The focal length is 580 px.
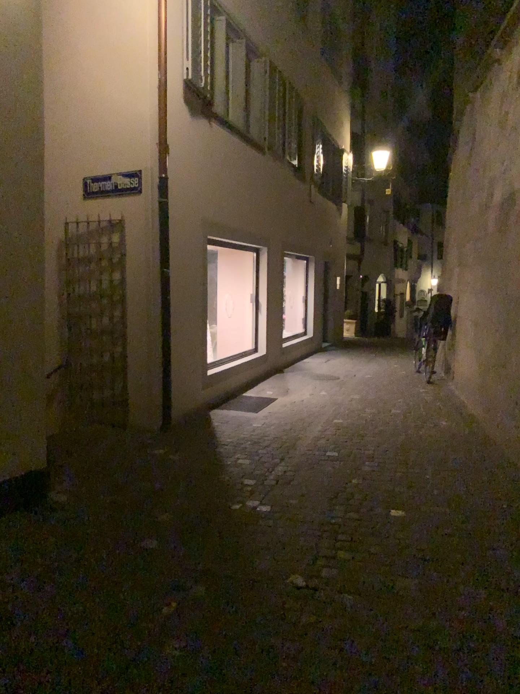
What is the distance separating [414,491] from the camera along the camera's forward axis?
13.6ft

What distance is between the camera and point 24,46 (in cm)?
359

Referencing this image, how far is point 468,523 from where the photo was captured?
3.63 meters

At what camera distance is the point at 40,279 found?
397 cm

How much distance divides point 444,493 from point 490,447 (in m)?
1.16

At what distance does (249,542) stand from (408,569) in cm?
94

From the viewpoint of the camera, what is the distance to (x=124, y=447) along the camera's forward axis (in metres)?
4.88

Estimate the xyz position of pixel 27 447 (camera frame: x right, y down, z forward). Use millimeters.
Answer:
(-1564, 727, 3898)

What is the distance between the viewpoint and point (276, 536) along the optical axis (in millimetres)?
3525

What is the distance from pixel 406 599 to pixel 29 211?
10.3 feet

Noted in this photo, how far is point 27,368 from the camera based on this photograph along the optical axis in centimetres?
383

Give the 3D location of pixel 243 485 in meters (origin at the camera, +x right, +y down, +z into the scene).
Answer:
(-0.11, 1.10, 4.35)

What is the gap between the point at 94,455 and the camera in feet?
15.3

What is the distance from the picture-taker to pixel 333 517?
3762mm

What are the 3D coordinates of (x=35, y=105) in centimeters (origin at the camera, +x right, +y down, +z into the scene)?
(-143, -149, 369)

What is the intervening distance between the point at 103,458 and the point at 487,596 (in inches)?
118
